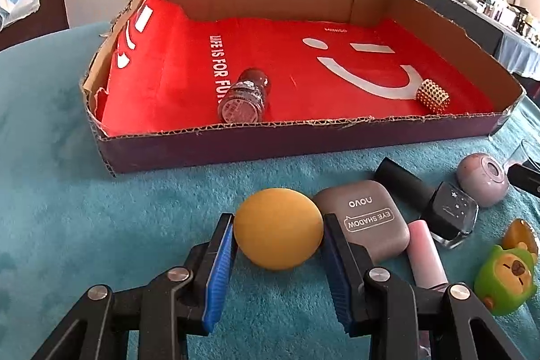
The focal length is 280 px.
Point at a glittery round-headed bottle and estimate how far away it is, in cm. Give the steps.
Location: (246, 95)
Edges: (226, 93), (266, 100)
Size in the image = √((266 - 226)² + (100 - 93)²) = 41 px
Real size ≈ 2.7 cm
Distance from the camera = focal length × real size / size in the image = 280 × 2.7 / 41 = 18.4 cm
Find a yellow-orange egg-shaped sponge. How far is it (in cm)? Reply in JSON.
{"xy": [278, 229], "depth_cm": 10.7}
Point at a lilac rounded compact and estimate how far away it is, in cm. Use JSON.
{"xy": [483, 178], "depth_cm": 16.0}
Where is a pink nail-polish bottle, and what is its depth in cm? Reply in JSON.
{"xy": [426, 255], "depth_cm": 12.3}
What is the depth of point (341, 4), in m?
0.357
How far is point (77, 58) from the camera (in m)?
0.252
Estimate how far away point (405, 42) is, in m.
0.344
